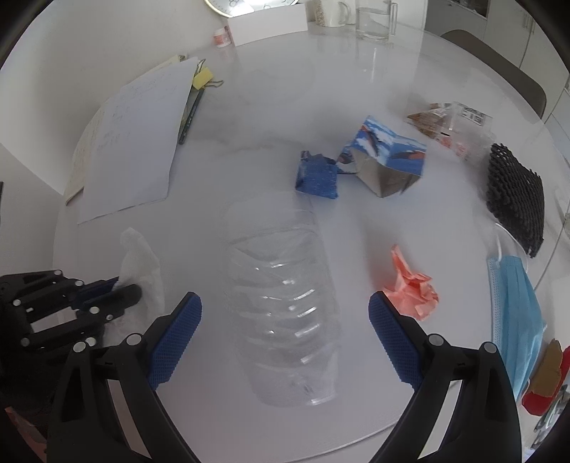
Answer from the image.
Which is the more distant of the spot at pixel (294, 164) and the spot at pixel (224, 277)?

The farther one is the spot at pixel (294, 164).

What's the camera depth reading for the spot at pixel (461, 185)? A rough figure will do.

About 175 mm from the camera.

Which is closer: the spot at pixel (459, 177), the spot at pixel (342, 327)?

The spot at pixel (342, 327) sits closer.

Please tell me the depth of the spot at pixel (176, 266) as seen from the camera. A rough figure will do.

That's 184 mm.

